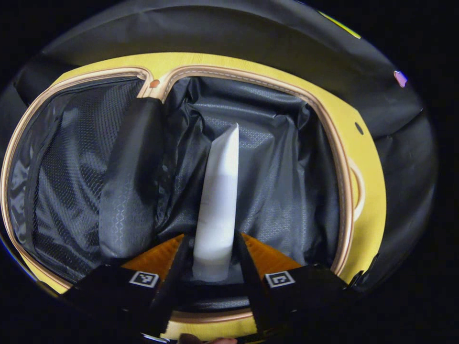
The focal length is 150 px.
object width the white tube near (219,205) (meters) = 0.03
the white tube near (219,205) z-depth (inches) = 5
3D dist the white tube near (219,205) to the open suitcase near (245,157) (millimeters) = 82
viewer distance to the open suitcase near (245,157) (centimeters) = 18
